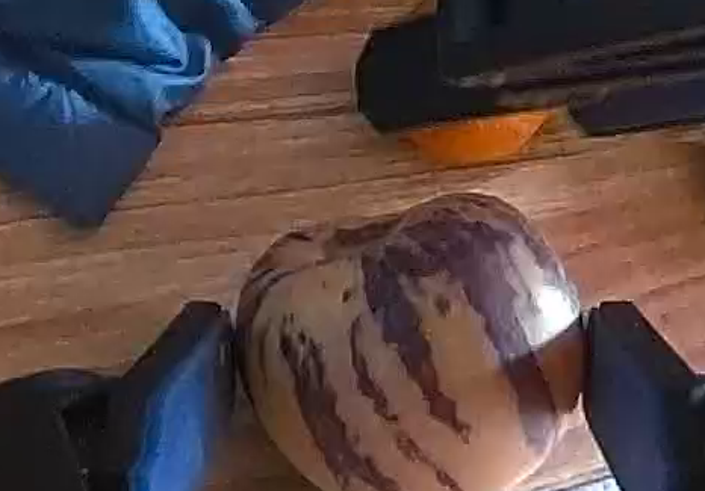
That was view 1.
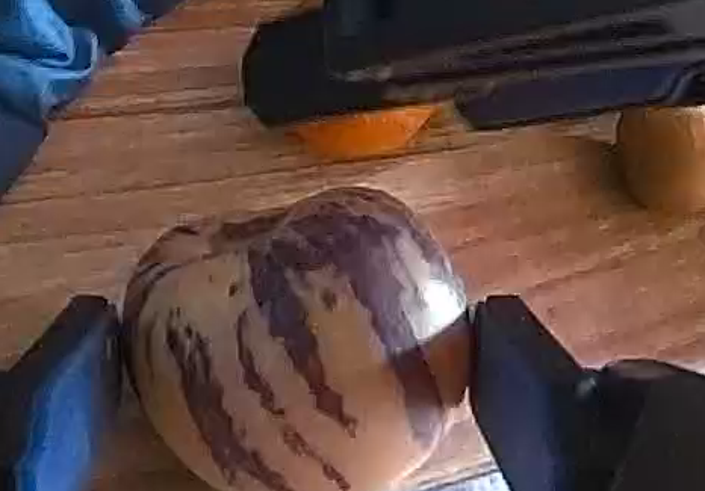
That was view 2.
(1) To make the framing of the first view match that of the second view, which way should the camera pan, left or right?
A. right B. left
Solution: A. right
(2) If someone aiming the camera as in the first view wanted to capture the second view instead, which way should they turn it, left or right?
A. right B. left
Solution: A. right
